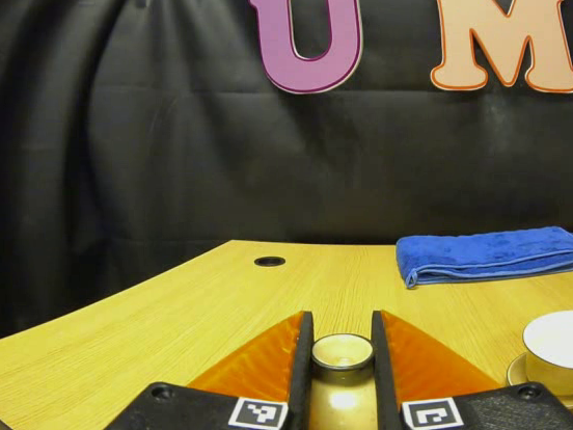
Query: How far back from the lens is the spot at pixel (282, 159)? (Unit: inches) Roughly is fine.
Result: 27
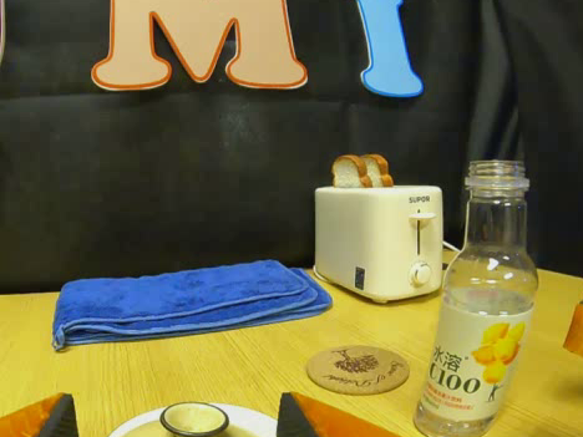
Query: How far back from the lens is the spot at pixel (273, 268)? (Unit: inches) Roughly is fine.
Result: 24
